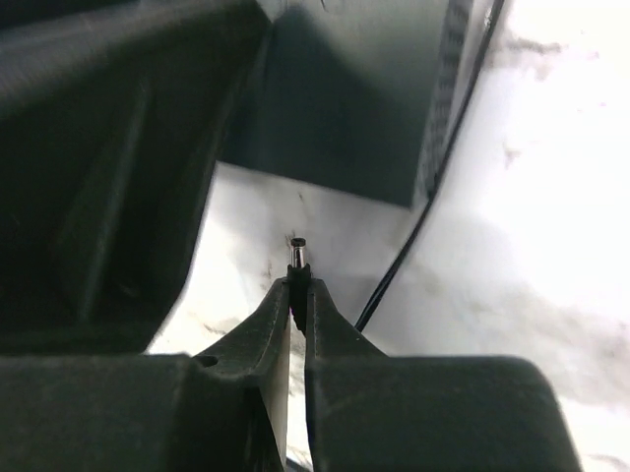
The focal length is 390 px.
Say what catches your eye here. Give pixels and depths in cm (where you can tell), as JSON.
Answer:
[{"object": "switch", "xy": [346, 108], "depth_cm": 9.5}, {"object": "plug", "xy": [297, 258], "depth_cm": 13.6}, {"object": "thin black cable", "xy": [413, 236]}]

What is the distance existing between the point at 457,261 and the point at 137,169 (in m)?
0.094

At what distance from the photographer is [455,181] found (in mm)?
113

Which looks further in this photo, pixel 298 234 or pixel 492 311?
pixel 298 234

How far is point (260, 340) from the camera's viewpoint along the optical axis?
0.288 feet

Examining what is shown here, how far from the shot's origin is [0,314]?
0.062 m

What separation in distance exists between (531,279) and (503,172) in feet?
0.107

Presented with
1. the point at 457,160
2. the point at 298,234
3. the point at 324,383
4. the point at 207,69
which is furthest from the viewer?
the point at 298,234

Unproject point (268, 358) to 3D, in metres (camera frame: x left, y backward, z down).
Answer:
(0.010, -0.076, 0.024)

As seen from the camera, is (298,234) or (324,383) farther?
(298,234)

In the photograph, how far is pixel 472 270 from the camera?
120mm

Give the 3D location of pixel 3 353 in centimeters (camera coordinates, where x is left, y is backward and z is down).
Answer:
(5.1, -6.2, 1.9)

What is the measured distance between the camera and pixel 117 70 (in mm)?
68

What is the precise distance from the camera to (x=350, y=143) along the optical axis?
97 mm

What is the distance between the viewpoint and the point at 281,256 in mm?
157

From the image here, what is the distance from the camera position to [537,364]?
11.9 centimetres
